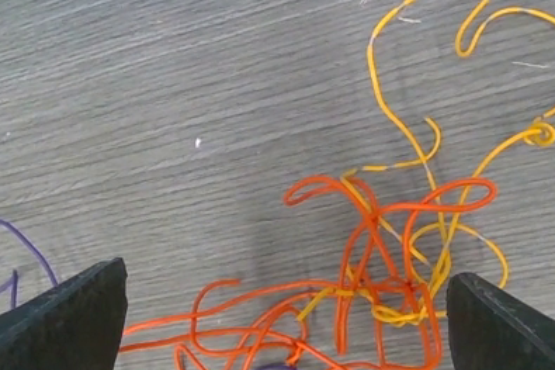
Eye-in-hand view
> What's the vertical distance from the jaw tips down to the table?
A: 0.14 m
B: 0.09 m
B
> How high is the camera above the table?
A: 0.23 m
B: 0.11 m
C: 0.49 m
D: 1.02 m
A
